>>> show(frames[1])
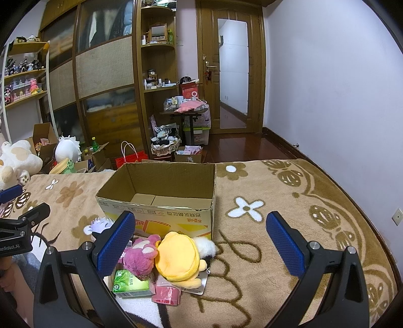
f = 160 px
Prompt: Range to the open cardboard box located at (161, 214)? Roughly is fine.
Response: Its depth is about 25 cm.

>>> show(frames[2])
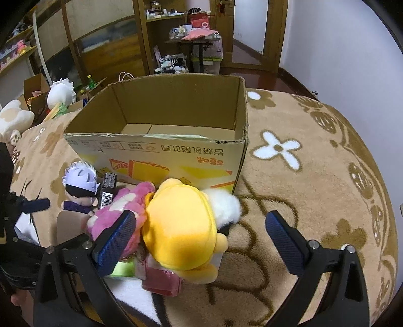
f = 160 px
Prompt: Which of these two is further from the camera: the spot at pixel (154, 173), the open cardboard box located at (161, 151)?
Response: That would be the spot at pixel (154, 173).

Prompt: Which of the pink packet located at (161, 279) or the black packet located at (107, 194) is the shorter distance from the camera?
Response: The pink packet is closer to the camera.

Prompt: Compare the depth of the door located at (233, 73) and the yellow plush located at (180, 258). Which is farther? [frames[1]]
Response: The door is further away.

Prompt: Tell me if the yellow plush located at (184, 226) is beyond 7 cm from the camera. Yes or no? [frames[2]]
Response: yes

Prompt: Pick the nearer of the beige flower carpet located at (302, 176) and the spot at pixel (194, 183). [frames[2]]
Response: The spot at pixel (194, 183), by the look of it.

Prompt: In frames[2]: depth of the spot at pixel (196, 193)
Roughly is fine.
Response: 14 cm from the camera.

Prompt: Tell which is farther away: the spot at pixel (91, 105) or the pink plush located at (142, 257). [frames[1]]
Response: The spot at pixel (91, 105).

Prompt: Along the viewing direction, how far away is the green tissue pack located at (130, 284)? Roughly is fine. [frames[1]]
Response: It's 19 cm away.

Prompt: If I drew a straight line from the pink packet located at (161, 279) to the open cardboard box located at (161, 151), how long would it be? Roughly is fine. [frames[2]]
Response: It's about 14 cm.

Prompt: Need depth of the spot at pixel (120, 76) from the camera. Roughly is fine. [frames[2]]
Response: Around 112 cm.

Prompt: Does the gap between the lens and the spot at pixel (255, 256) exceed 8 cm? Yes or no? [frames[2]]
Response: yes

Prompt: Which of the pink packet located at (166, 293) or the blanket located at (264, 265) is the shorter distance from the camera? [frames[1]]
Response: The pink packet is closest.

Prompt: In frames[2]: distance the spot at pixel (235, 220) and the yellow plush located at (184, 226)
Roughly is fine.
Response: 6 cm

